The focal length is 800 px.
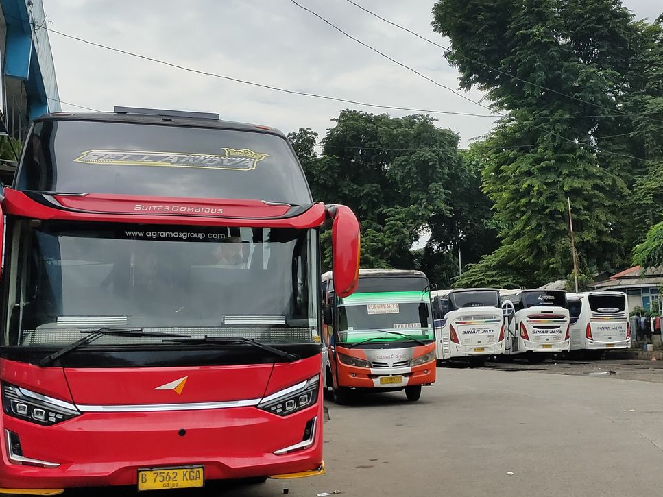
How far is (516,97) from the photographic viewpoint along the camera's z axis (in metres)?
40.0

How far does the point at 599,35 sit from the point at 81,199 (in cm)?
3810

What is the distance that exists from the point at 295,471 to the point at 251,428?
0.52m

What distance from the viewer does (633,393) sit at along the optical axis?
52.9 feet

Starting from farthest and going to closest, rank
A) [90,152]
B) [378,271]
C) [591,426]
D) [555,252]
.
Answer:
[555,252]
[378,271]
[591,426]
[90,152]

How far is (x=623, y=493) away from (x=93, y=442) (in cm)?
456

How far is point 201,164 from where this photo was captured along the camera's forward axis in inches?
271

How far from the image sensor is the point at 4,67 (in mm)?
18158

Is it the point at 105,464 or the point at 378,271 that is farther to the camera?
the point at 378,271

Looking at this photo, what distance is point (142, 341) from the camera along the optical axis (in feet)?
19.2

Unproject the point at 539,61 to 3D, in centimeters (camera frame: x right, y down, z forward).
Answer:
(979, -879, 3775)

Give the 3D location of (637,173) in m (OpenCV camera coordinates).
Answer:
(15.03, -3.67, 39.44)

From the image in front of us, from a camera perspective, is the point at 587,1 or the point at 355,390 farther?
the point at 587,1

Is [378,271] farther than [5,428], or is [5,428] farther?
[378,271]

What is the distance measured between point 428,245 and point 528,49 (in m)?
17.4

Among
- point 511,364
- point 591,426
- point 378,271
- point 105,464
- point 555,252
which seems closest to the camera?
point 105,464

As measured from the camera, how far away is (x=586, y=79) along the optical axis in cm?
3823

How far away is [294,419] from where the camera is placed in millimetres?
6174

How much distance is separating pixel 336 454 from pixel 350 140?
39070mm

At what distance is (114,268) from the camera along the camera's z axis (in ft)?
20.0

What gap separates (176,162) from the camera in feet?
22.4

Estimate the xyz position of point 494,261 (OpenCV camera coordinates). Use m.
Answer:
(8.10, 0.65, 39.86)

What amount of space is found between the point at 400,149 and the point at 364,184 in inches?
122
